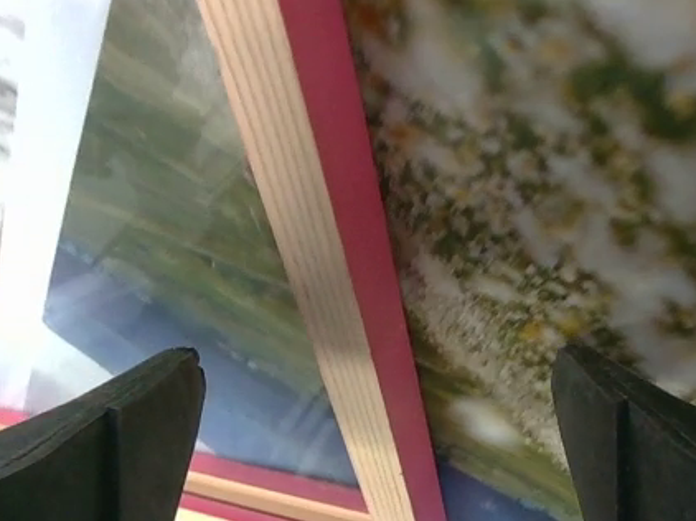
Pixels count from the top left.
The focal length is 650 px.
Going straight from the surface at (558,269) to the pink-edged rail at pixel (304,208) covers 5 centimeters.
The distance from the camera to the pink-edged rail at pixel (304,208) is 12 centimeters.
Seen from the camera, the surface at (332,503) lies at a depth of 22 centimeters.
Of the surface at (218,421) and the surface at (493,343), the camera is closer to the surface at (493,343).
